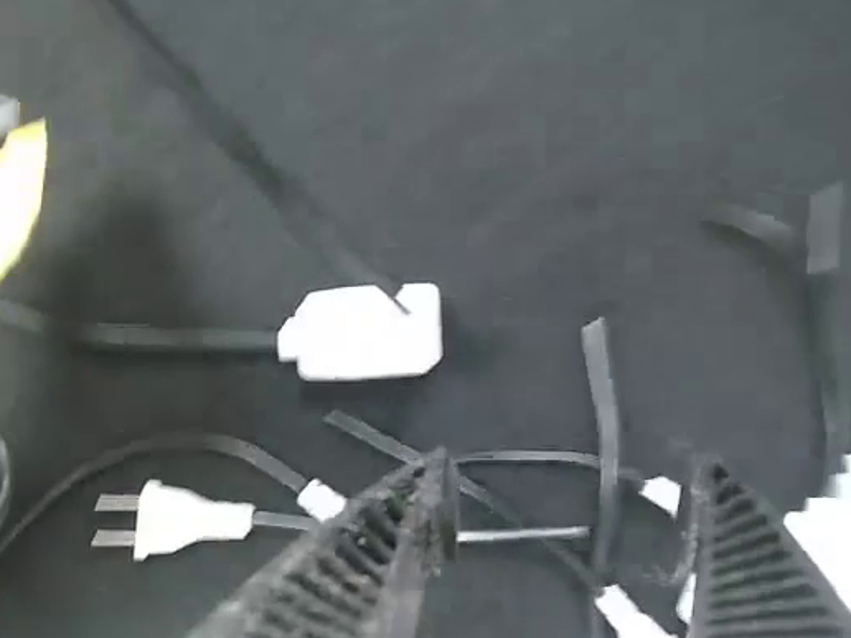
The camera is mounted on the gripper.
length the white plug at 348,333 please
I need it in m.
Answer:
It comes to about 0.065 m.
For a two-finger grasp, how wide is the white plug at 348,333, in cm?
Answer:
It's about 3.4 cm across.
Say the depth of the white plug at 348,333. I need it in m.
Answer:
Its depth is about 0.273 m.
